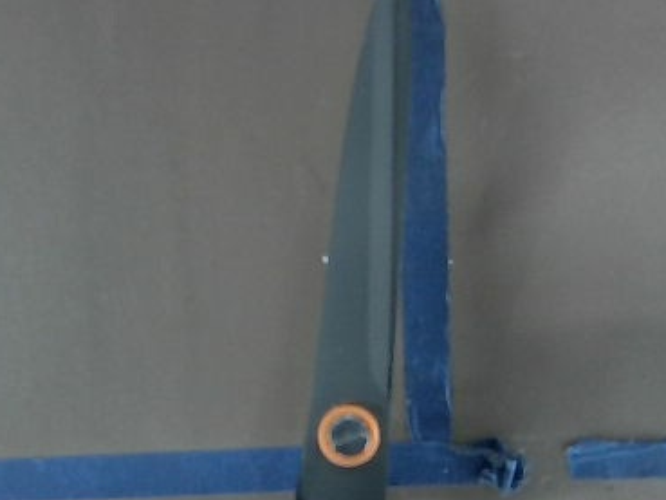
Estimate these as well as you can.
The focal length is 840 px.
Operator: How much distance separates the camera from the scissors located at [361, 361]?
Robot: 135mm
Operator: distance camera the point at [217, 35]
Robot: 170mm
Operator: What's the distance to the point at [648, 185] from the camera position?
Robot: 177mm
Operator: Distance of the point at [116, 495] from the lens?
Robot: 178mm
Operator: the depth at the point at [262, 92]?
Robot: 172mm
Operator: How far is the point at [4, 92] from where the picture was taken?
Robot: 169mm
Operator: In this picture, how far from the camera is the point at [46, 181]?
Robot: 171mm
